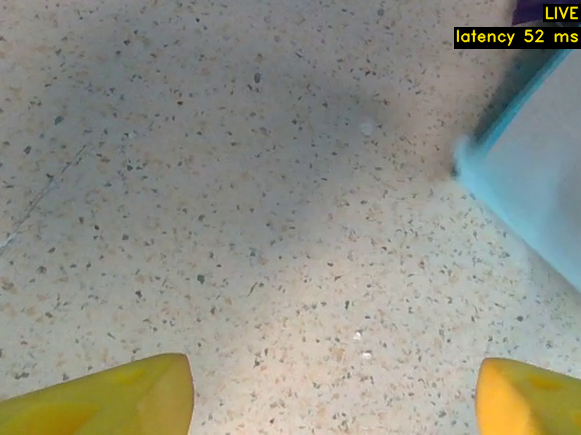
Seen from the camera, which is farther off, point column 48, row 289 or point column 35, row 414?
Point column 48, row 289.
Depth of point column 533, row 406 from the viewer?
Approx. 6.7 centimeters.
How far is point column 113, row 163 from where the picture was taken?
Approx. 22.4 centimeters.
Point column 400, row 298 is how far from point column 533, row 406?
Approx. 18.0 centimeters.
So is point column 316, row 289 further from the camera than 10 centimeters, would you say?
Yes.
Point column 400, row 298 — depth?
Approx. 24.5 centimeters.
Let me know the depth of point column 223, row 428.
Approx. 21.9 centimeters.
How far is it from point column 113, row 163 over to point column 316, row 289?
Approx. 11.4 centimeters.
